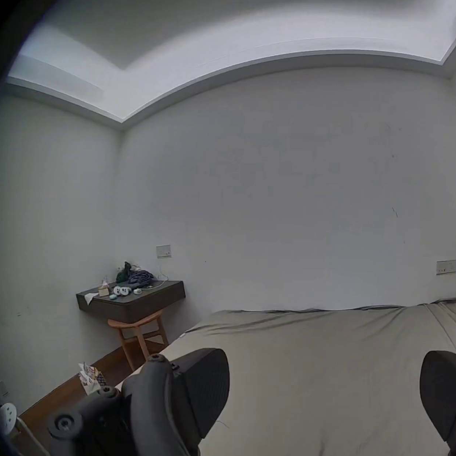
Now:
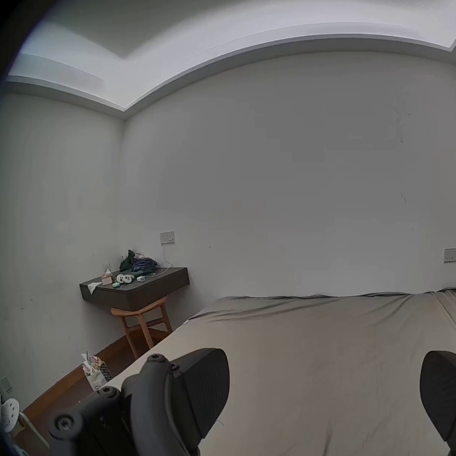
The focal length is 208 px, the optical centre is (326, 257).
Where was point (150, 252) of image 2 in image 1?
[146, 264]
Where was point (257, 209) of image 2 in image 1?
[253, 225]
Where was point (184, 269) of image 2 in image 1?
[180, 283]
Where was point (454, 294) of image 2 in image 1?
[447, 306]
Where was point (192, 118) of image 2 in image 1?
[189, 132]
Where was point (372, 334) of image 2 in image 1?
[366, 346]
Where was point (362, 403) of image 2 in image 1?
[356, 413]
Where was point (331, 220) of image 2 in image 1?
[325, 235]
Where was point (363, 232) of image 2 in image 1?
[356, 246]
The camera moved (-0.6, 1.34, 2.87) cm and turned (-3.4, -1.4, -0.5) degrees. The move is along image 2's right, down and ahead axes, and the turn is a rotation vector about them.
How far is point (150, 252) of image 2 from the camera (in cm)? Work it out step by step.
In image 1: (146, 264)
Lens distortion: too large to triangulate
Estimated depth ≈ 140.6 cm
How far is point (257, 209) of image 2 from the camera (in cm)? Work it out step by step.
In image 1: (253, 225)
Lens distortion: small
Without the rotation = (253, 225) rotated by (3.4, 1.4, 0.5) degrees = (258, 212)
Shift in y = 212 − 209 = 3 px, too small to triangulate
Estimated depth ≈ 131.4 cm
